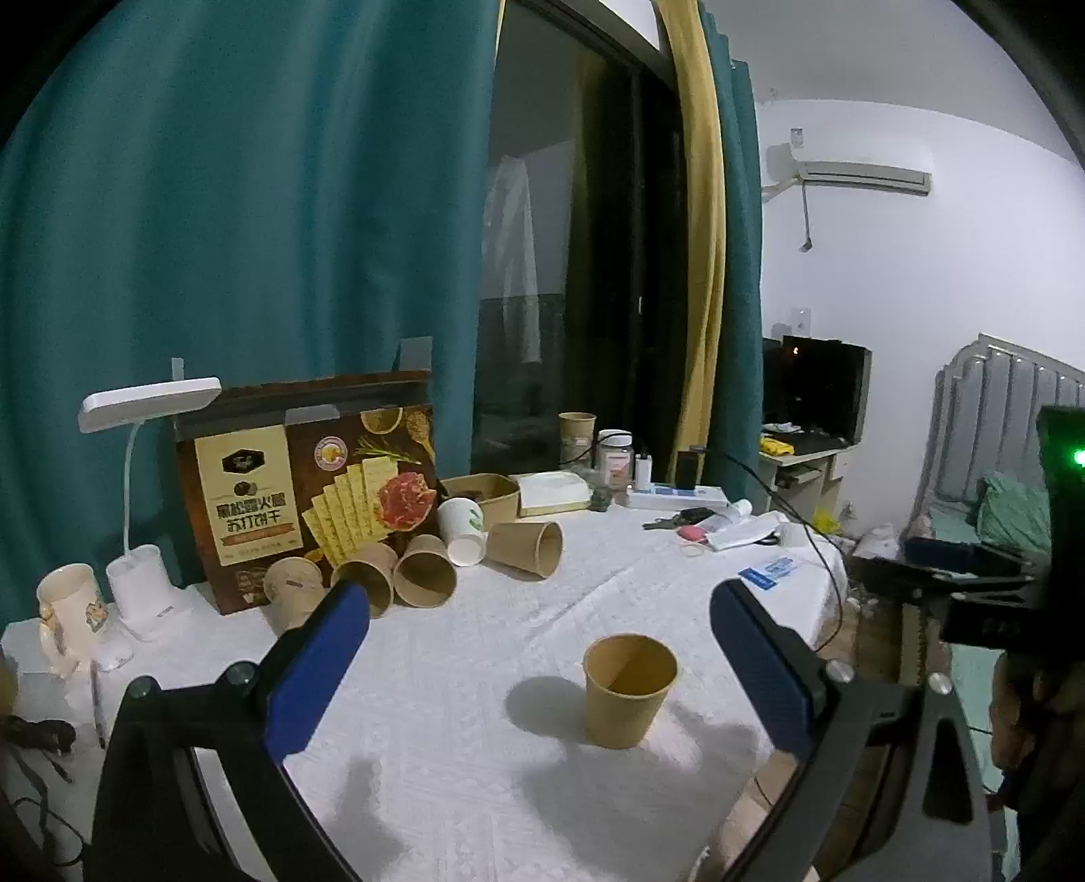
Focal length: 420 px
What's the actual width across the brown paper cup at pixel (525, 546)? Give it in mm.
61 millimeters
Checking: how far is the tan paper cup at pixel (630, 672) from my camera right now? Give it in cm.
30.9 centimeters
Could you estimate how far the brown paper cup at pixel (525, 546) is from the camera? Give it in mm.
513 millimeters
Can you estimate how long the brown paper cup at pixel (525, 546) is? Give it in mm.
102 millimeters
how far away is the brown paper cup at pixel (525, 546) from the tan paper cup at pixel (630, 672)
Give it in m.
0.234 meters
